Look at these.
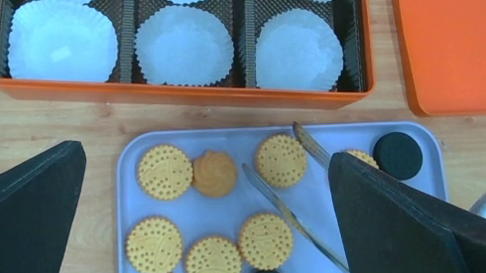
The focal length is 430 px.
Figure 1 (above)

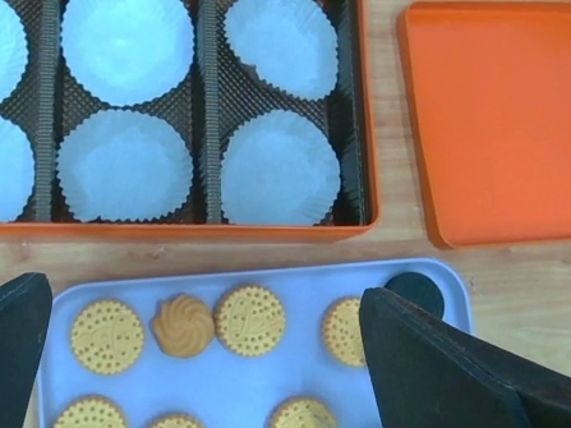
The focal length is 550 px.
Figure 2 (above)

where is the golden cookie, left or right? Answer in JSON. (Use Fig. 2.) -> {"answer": "left"}
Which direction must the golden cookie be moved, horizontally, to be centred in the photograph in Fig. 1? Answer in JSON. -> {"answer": "right"}
